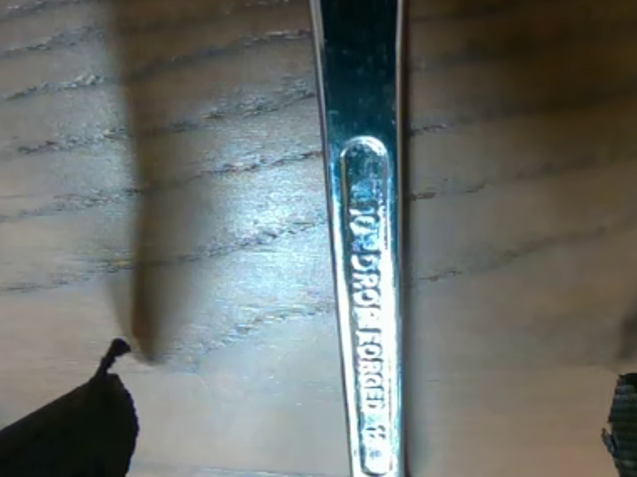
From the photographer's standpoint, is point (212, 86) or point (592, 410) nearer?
point (212, 86)

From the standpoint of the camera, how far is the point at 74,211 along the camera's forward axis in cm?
8.7

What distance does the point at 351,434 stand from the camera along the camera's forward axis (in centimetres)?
10.5

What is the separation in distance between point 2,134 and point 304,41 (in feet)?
0.148

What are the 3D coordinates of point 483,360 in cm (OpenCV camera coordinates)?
(3.1, 2.3, 10.0)

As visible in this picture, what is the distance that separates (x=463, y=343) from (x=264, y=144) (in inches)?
2.02

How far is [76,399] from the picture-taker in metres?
0.087

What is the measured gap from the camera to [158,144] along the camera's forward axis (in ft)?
0.256

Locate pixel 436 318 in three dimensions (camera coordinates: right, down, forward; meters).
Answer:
(0.021, 0.014, 0.094)

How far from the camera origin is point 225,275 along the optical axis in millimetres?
92

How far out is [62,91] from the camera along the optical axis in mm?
74

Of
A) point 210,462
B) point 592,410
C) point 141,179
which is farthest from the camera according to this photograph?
point 210,462

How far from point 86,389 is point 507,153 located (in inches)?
2.90

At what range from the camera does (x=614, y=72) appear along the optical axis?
65mm

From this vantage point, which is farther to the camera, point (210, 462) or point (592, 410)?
point (210, 462)

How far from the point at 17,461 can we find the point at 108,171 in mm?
40

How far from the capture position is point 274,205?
8.3cm
